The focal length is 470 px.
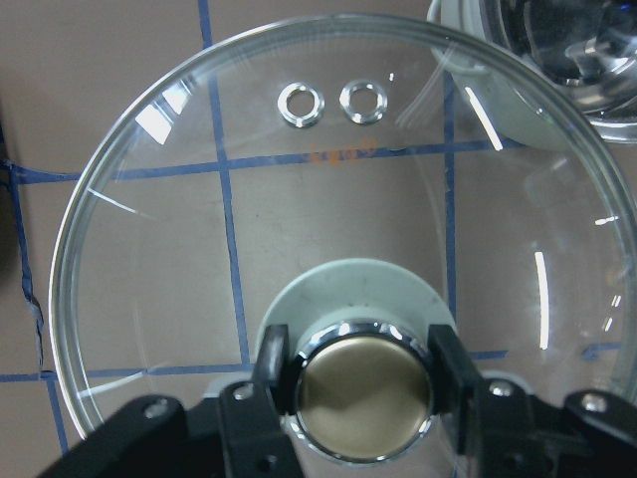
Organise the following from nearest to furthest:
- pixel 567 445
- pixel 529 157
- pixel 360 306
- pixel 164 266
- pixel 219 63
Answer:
pixel 567 445, pixel 360 306, pixel 219 63, pixel 529 157, pixel 164 266

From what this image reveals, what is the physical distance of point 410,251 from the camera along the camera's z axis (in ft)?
1.647

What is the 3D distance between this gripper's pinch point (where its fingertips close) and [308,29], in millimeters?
124

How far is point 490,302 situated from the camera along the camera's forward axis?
51.1 centimetres

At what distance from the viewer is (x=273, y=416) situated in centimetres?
9.8

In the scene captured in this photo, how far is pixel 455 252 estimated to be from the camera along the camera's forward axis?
501mm

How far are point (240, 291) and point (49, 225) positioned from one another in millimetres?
220

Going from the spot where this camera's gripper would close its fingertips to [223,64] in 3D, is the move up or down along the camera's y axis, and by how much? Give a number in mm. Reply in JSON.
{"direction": "up", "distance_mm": 108}

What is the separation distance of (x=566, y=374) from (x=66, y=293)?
52.3cm

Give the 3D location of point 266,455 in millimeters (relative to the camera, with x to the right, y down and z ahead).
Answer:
(-11, 38, 81)

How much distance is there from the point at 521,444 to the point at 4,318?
60.8cm

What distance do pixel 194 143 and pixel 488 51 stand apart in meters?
0.362

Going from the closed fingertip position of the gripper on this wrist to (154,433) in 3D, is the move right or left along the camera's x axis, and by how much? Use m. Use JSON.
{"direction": "left", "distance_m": 0.047}

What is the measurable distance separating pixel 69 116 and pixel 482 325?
0.495m

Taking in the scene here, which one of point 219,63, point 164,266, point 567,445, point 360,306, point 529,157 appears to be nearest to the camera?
point 567,445

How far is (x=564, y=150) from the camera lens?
0.200m

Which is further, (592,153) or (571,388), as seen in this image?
(571,388)

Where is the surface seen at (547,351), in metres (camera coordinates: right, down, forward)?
(0.248, 0.127, 0.521)

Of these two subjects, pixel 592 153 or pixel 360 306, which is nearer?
pixel 360 306

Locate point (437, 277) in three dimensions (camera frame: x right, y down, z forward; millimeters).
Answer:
(120, 43, 507)

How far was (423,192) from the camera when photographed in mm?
489

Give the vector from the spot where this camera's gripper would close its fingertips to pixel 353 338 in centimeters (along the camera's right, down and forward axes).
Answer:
(-0.4, -1.1, -3.1)

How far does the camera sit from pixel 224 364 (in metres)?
0.536

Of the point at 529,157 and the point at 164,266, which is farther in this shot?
the point at 164,266

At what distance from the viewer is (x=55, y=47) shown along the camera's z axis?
0.469m

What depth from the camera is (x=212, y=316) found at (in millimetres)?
524

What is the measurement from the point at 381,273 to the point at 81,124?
0.452 m
